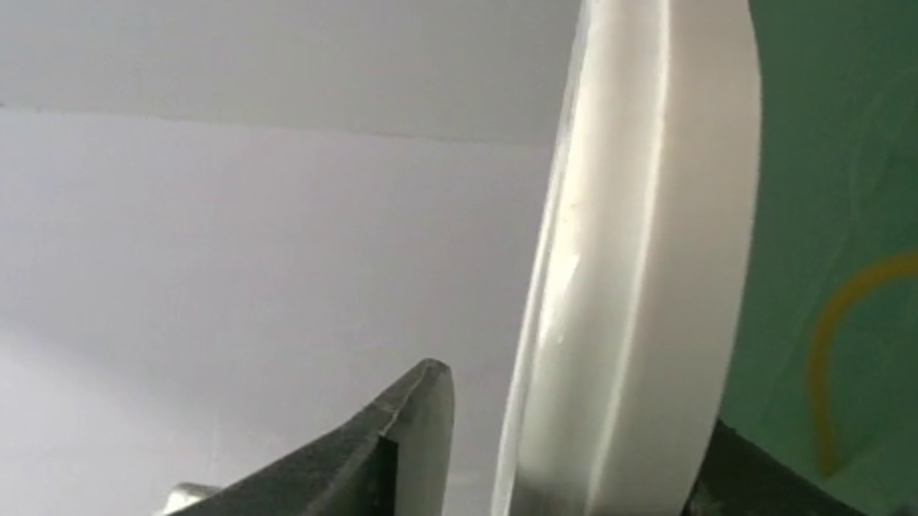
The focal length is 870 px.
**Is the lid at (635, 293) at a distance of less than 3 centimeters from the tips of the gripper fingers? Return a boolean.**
False

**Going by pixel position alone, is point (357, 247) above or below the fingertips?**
Above

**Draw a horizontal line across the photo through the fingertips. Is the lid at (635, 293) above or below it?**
Above

